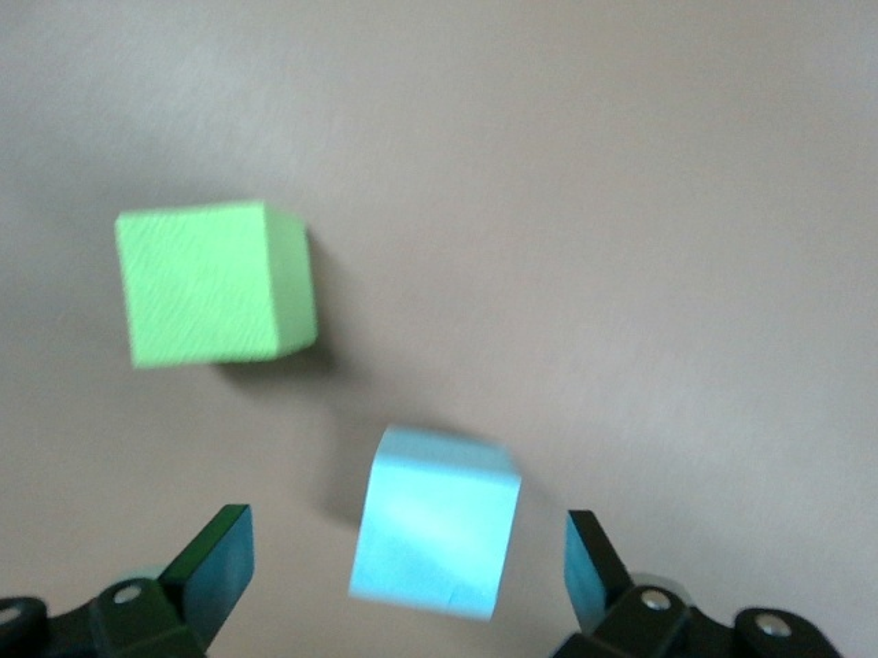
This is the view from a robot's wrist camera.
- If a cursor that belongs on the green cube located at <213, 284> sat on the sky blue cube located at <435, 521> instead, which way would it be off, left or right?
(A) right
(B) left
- A
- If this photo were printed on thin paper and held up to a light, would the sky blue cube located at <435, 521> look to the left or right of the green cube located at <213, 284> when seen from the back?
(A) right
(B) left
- B
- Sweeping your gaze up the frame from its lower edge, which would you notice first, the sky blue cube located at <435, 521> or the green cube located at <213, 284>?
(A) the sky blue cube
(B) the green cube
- A
